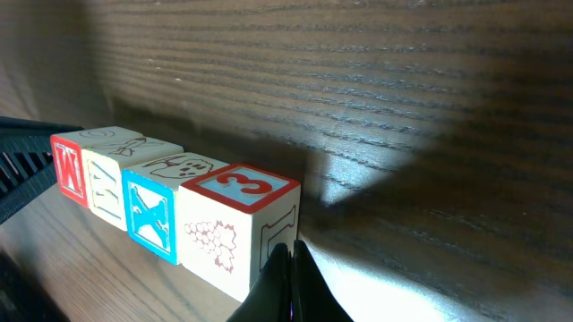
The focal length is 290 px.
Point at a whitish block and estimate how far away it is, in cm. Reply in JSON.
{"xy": [112, 156], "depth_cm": 11.2}
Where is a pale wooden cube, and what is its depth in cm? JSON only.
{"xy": [237, 202], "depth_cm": 8.3}
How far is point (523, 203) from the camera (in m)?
0.068
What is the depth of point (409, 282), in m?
0.088
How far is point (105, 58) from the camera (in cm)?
15.0
